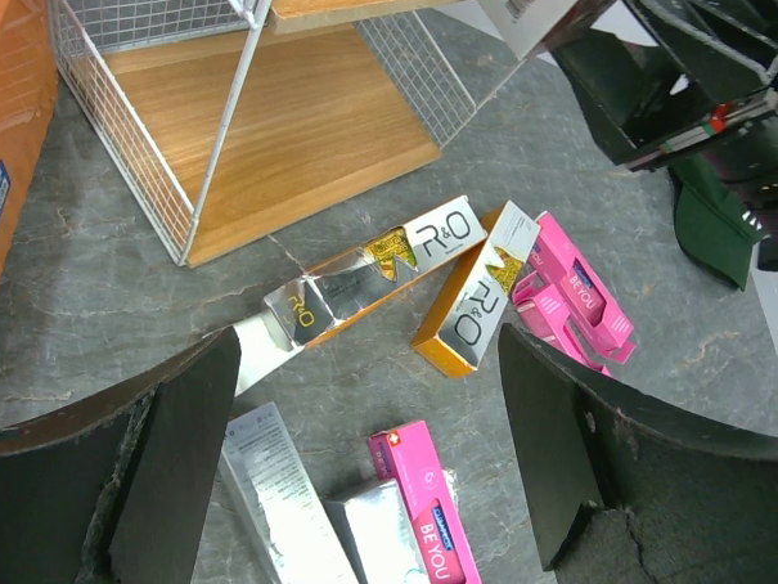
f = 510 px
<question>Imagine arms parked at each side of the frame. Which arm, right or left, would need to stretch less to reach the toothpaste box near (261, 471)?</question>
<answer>left</answer>
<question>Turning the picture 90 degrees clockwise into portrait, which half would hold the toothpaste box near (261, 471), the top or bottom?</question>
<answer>top</answer>
